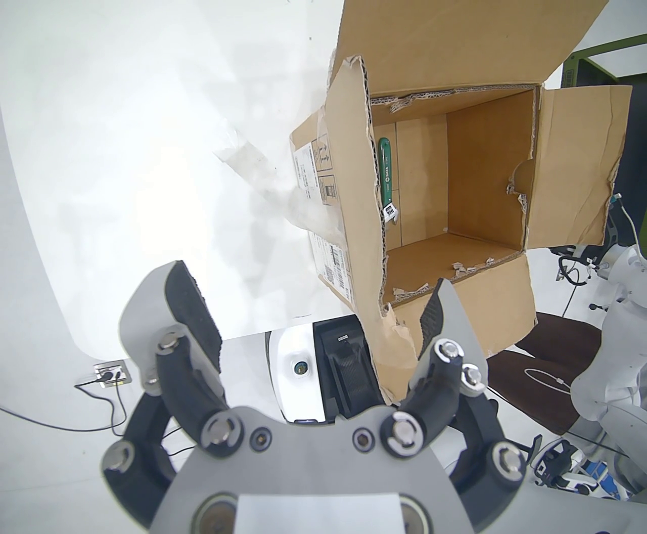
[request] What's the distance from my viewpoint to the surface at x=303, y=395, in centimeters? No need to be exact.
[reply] 86 centimeters.
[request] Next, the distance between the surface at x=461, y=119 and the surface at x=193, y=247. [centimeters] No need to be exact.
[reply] 49 centimeters.
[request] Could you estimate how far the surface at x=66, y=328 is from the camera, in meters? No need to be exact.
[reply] 0.86 meters.
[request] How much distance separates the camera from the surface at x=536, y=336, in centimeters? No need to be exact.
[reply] 89 centimeters.
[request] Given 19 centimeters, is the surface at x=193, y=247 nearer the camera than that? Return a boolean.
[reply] False
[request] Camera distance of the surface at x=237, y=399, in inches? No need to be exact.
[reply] 46 inches.
